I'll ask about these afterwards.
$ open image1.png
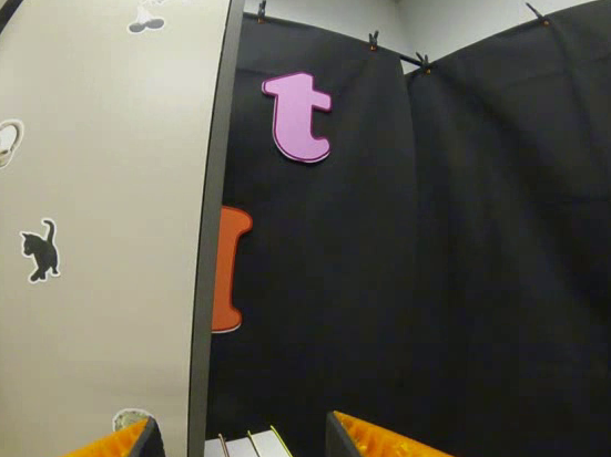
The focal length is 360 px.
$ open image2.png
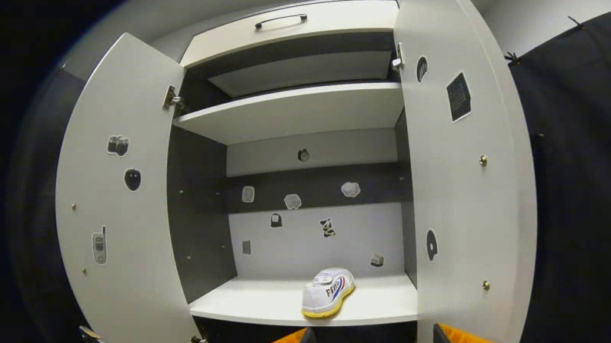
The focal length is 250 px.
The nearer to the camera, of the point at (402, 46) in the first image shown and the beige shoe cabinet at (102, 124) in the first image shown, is the beige shoe cabinet at (102, 124) in the first image shown.
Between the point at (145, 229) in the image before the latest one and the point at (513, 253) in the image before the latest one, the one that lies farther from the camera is the point at (513, 253) in the image before the latest one.
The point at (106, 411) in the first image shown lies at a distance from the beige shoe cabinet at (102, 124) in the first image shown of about 29.7 centimeters.
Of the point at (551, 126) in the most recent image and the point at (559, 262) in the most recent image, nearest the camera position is the point at (559, 262) in the most recent image.
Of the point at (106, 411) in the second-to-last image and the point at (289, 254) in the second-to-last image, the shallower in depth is the point at (106, 411) in the second-to-last image.
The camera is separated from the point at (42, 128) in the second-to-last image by 24.0 centimeters.
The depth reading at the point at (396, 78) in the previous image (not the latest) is 106.0 centimeters.
